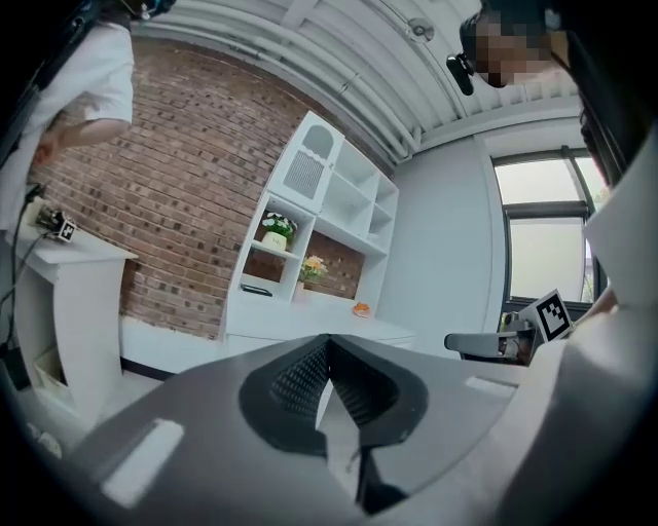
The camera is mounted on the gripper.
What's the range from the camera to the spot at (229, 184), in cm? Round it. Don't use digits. eighty-three centimetres
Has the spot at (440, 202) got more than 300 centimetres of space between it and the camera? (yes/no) no
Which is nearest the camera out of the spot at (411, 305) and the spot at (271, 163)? the spot at (271, 163)
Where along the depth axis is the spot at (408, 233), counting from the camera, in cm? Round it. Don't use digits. one hundred forty-eight centimetres
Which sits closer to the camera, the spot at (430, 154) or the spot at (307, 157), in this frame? the spot at (307, 157)
